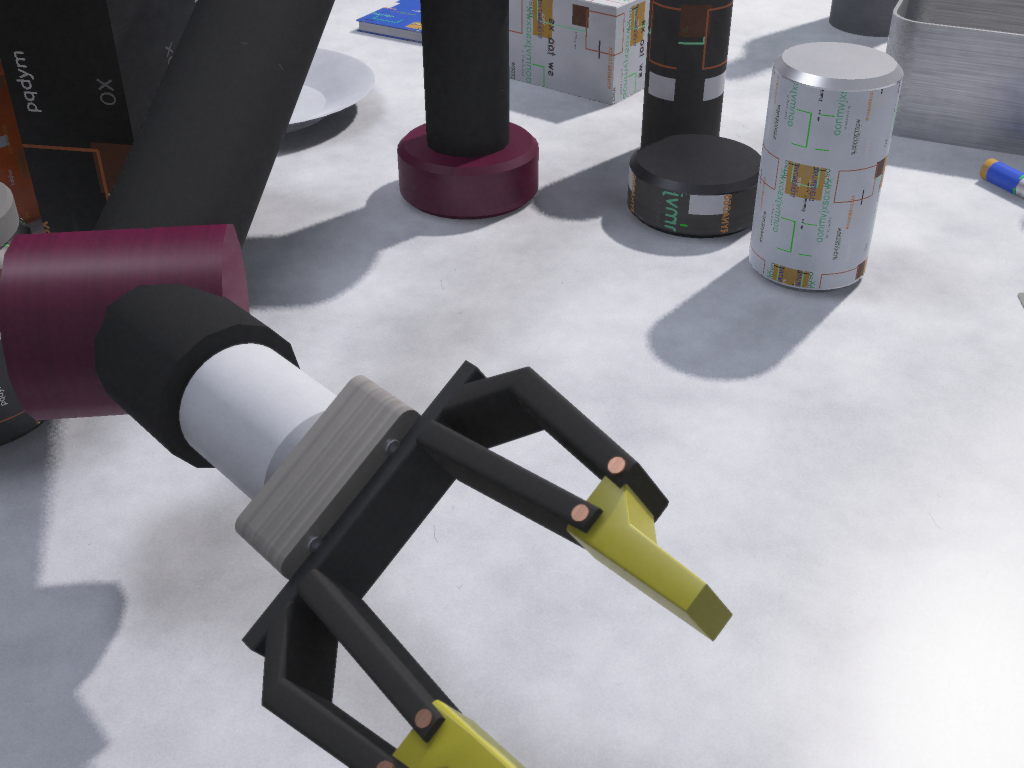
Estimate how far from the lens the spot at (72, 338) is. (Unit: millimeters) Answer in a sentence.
The photo places the spot at (72, 338) at a depth of 394 millimeters.
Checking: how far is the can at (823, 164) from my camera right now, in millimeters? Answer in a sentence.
In this image, the depth of the can at (823, 164) is roughly 599 millimeters.
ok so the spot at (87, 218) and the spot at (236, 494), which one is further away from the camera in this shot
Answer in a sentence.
Of the pair the spot at (87, 218) and the spot at (236, 494), the one farther out is the spot at (87, 218).
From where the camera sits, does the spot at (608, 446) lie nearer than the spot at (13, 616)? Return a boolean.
True
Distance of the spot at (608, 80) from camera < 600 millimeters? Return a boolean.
False
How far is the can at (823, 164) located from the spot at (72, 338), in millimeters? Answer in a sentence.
As the crow flies, the can at (823, 164) to the spot at (72, 338) is 385 millimeters.
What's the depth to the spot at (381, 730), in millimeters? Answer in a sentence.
Relative to the camera, the spot at (381, 730) sits at a depth of 398 millimeters.
